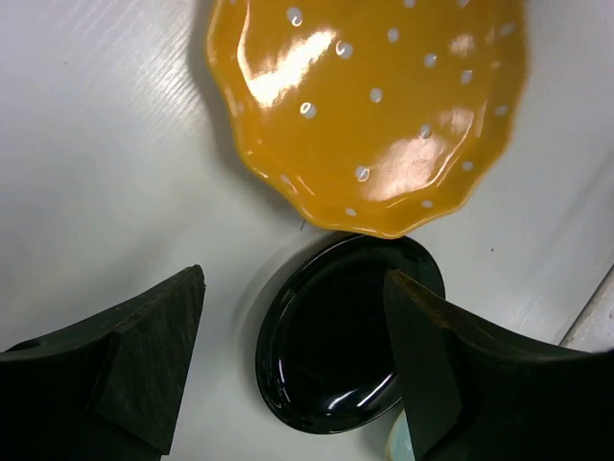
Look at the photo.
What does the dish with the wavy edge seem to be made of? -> It seems to be made of glazed ceramic or glossy plastic.
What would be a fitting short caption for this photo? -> Gripper above spotted yellow and black dishes
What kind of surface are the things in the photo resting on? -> They are resting on a smooth, slightly shiny whitish-grey surface.
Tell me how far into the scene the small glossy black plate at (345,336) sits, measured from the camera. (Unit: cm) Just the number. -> 25.2
